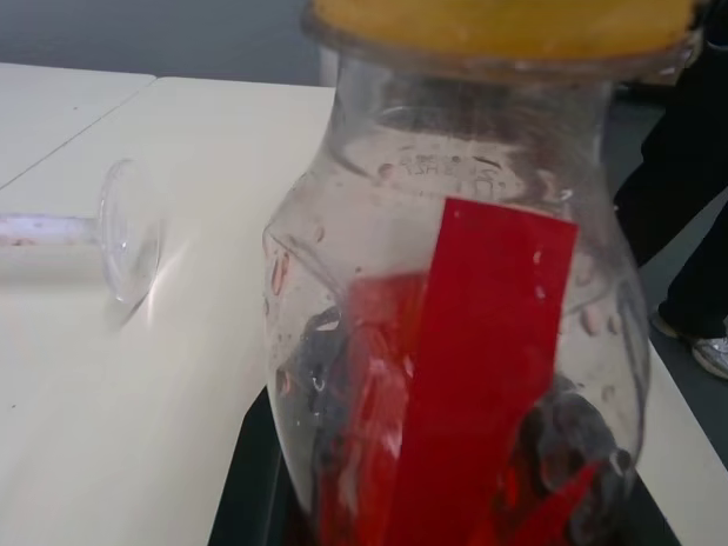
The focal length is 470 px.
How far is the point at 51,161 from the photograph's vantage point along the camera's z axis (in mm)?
350

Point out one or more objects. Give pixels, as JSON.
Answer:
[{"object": "red drink", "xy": [459, 465]}]

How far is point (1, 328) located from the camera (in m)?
0.211

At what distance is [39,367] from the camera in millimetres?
195

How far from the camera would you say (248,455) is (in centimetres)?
6.5

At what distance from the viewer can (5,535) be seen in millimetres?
143

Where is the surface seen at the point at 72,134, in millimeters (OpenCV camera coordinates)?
(-248, -118, 392)

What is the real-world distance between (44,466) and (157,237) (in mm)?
138

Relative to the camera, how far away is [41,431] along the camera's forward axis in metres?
0.172

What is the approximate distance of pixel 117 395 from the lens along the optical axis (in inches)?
7.31

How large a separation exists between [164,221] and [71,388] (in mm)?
126

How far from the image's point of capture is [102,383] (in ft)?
0.625

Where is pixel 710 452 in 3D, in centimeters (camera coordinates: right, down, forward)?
(13.2, 6.8, 17.3)

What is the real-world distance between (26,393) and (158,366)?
0.050m
